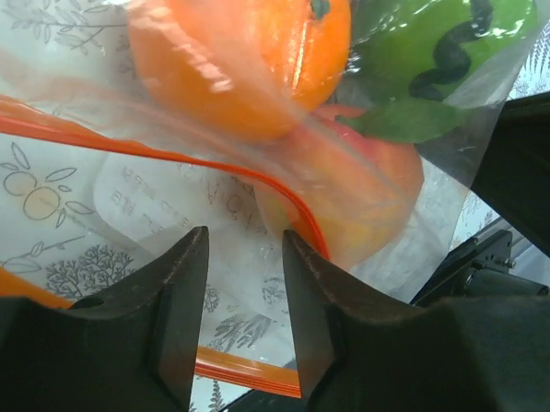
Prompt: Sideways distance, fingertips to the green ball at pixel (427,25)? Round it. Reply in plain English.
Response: Estimate: 0.07m to the right.

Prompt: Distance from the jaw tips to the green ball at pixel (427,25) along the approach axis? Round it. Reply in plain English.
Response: 0.06m from the fingertips.

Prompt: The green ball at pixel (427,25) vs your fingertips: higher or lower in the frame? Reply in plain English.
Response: The green ball at pixel (427,25) is higher in the frame.

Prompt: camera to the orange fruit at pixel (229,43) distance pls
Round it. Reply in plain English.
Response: Roughly 0.10m.

